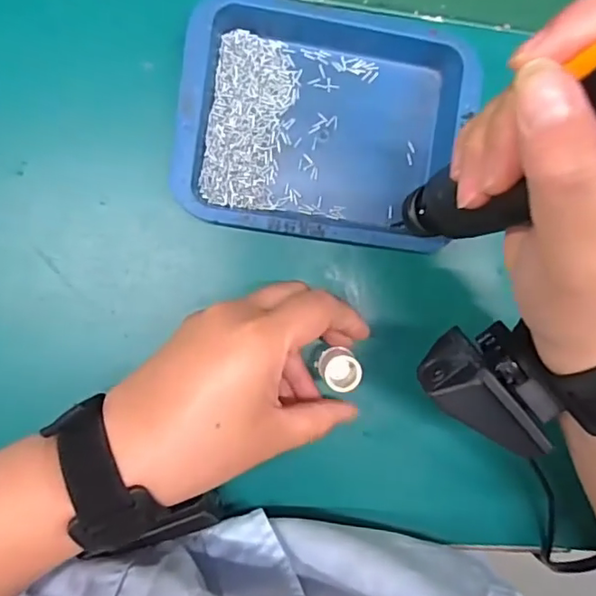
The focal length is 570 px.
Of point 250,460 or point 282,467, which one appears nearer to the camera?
point 250,460

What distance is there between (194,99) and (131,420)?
0.161m

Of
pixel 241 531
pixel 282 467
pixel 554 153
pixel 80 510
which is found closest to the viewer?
pixel 554 153

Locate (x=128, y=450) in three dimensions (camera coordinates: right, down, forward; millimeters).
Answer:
(-71, 64, 245)

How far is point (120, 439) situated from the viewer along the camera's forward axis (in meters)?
0.248

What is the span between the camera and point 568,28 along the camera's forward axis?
14.7 centimetres

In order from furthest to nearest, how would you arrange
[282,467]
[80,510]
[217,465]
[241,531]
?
[282,467]
[241,531]
[217,465]
[80,510]

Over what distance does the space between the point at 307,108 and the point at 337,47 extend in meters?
0.039

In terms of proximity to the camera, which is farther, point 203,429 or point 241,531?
point 241,531

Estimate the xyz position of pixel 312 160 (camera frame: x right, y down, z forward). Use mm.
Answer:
(8, -77, 319)

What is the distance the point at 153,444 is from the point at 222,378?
39mm

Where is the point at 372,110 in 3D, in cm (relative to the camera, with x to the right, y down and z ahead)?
(4.2, -10.6, 32.0)

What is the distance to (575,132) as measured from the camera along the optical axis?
0.454ft

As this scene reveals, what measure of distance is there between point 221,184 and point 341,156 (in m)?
0.070

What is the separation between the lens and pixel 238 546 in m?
0.294

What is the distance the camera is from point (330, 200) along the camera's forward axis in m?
0.321

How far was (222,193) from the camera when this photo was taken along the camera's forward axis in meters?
0.308

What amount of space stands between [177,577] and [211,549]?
5.1 cm

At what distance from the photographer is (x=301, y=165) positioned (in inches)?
12.53

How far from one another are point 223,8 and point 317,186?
103mm

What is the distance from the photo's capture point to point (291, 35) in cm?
31.5

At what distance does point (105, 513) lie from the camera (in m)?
0.239

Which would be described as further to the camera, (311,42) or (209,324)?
(311,42)
